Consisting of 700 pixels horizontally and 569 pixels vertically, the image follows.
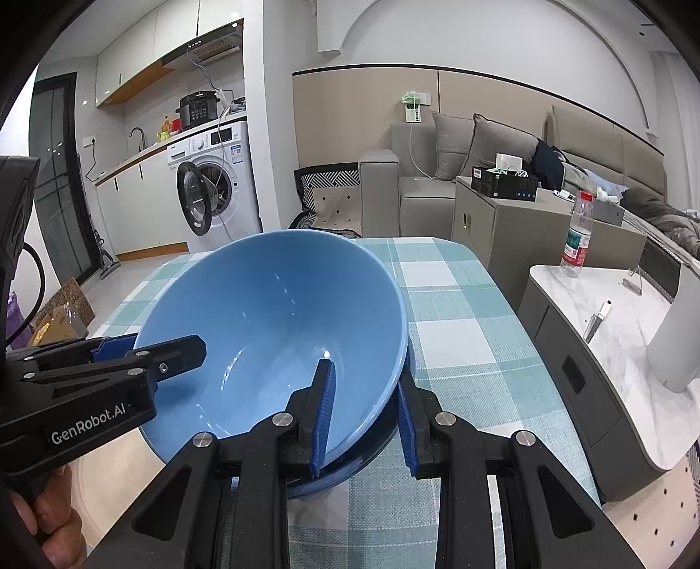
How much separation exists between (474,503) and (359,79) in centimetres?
209.9

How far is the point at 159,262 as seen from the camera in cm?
167.8

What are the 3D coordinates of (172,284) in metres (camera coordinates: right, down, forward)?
(-0.137, -0.013, 0.158)

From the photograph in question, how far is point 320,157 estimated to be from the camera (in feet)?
5.841

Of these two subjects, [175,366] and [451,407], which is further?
[451,407]

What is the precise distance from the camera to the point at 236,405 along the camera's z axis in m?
0.168

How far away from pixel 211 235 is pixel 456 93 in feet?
6.489

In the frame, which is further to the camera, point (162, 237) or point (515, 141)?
point (162, 237)

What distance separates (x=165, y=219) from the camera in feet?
5.222

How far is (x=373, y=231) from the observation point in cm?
131.4

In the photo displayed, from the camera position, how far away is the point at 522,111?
1370 millimetres

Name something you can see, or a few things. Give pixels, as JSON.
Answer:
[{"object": "marble side table", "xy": [621, 316]}, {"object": "water bottle", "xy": [577, 235]}]

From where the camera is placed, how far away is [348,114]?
5.123 feet

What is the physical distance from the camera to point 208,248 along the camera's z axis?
1.612m

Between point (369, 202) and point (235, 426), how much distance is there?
1207 millimetres

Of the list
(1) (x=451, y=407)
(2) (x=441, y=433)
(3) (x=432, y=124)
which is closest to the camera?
(2) (x=441, y=433)

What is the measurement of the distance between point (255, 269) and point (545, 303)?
590 millimetres

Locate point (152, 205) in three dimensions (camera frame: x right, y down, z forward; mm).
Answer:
(-1637, -760, 1513)
